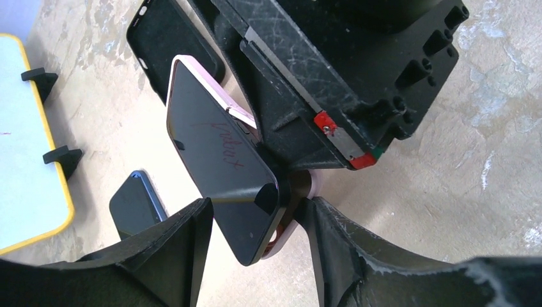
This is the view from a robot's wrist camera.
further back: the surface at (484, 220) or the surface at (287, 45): The surface at (484, 220)
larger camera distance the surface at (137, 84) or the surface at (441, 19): The surface at (137, 84)
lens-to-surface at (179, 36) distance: 28.2 centimeters
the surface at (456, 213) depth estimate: 16.4 centimeters
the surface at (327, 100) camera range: 6.3 centimeters
